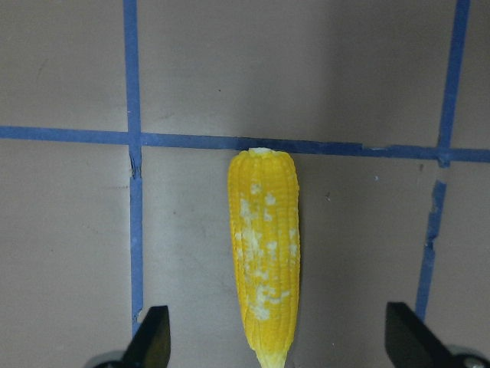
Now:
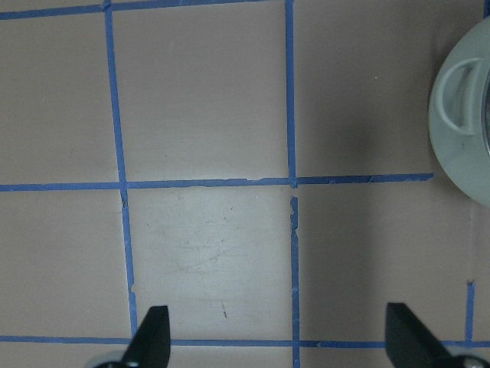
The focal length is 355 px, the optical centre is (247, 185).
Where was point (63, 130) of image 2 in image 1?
[25, 25]
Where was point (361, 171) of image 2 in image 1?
out of view
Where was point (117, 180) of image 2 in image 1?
[125, 129]
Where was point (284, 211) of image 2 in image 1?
[419, 205]
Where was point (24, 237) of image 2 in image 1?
out of view
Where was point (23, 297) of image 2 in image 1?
out of view
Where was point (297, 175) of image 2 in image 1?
[453, 146]
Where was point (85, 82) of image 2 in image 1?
out of view
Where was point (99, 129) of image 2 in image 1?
[94, 29]
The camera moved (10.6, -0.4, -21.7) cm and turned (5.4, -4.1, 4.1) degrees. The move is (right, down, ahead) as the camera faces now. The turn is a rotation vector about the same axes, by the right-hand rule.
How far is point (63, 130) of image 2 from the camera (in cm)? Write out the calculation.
In image 1: (25, 25)
Lens distortion: small
With the camera's turn undone = (25, 25) rotated by (-5.4, 4.1, -4.1) degrees = (57, 83)
Disparity in y = 83 − 130 = -47 px
Pixels from centre = 83 − 185 = -102 px
Depth = (focal length × move down − pixels from centre × move ahead) ÷ disparity = (355 × (-0.4) − (-102) × (-21.7)) ÷ (-47) = (-142 − 2213.4) ÷ (-47) = -2355.4 ÷ (-47) = 50.1 cm
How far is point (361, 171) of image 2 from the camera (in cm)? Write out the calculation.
In image 1: out of view, so can't triangulate
Depth by eye ≈ 46.8 cm
